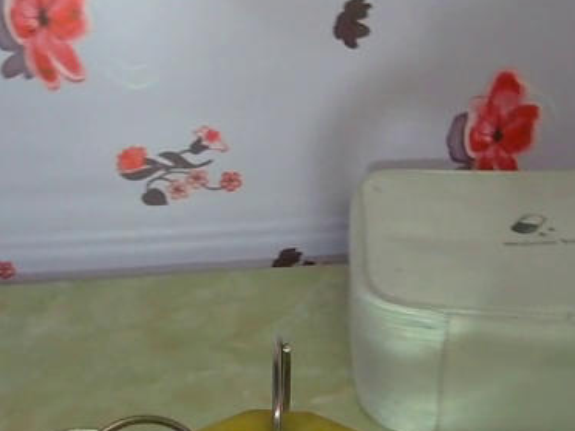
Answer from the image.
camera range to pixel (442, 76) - 55 cm
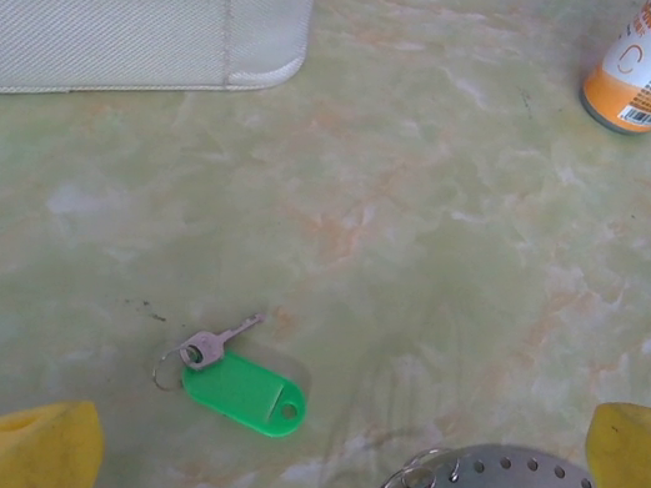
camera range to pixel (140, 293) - 20 cm
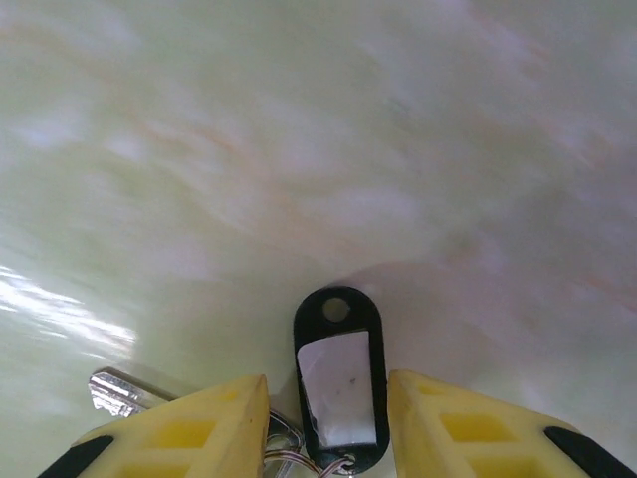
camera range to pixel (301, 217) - 9 cm
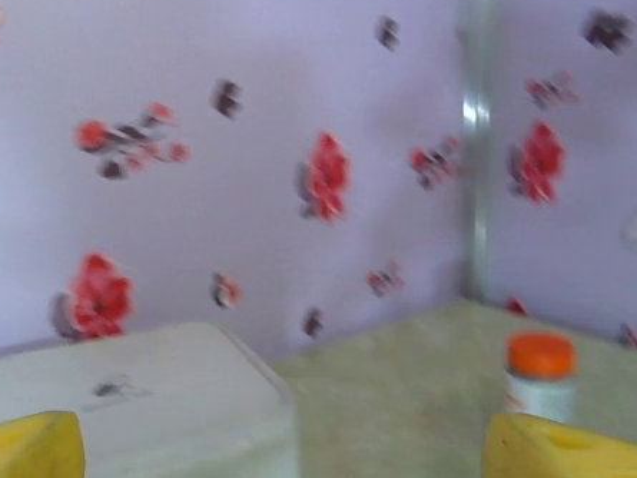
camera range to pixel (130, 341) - 54 cm
